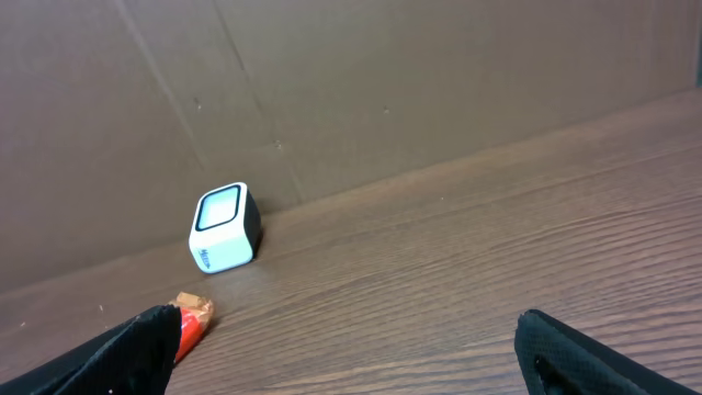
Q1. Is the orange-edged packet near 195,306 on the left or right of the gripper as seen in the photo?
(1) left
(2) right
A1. (1) left

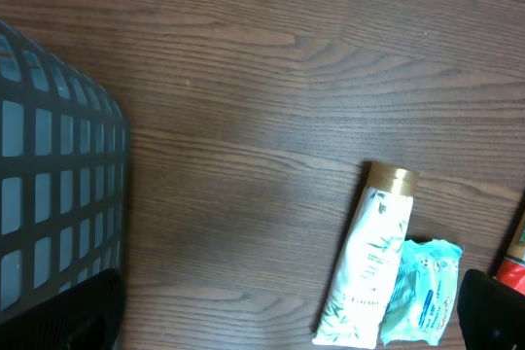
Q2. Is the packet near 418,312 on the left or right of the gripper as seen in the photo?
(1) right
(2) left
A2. (1) right

